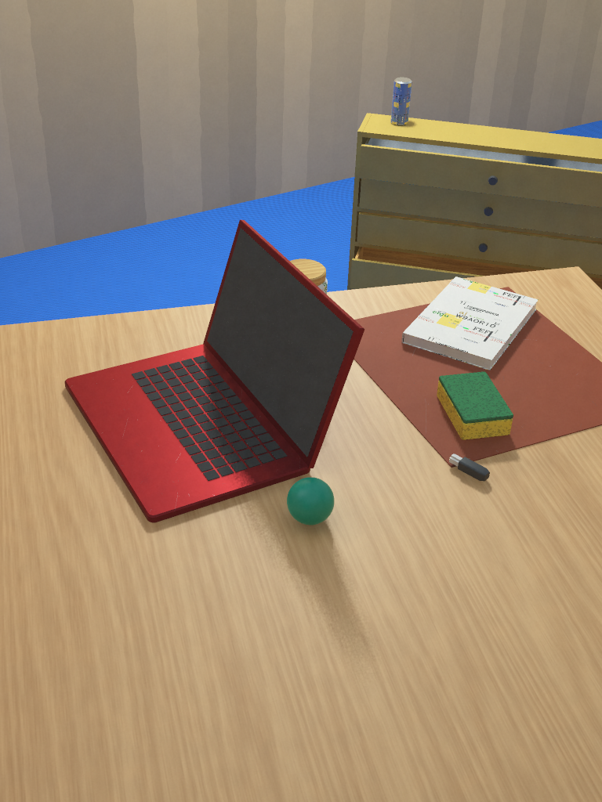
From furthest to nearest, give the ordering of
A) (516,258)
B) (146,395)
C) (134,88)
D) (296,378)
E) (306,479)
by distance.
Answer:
(134,88) > (516,258) > (146,395) > (296,378) > (306,479)

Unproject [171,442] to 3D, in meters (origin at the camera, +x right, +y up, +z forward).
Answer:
(-0.169, -0.054, 1.343)

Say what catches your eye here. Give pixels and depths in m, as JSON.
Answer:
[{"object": "sponge", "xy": [474, 406], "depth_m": 1.389}, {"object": "laptop", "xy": [227, 390], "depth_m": 1.441}]

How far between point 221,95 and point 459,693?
10.307 ft

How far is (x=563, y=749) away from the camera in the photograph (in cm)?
99.1

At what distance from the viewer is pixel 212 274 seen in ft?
11.85

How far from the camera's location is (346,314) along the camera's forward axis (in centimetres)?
125.3

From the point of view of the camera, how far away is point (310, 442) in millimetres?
1307

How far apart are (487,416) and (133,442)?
1.530 feet

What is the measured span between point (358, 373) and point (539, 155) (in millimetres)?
1744

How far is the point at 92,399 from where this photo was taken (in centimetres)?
141.5

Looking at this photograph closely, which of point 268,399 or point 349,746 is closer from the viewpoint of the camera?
point 349,746

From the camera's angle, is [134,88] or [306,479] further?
[134,88]

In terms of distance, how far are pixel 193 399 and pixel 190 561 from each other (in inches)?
11.87

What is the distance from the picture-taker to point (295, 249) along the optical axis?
3.79m

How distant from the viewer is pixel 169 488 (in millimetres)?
1268

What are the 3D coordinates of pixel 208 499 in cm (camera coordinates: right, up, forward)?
(-11.3, -11.9, 125.5)

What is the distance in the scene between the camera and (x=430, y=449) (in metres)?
1.37
